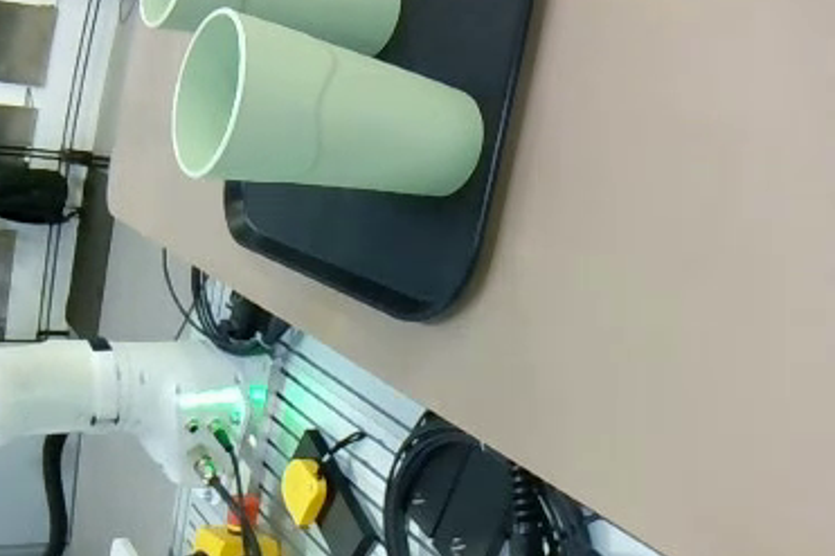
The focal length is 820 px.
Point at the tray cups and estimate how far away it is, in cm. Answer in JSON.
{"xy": [316, 102], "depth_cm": 37.9}
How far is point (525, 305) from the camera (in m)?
0.430
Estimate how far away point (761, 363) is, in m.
0.314
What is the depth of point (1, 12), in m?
3.585
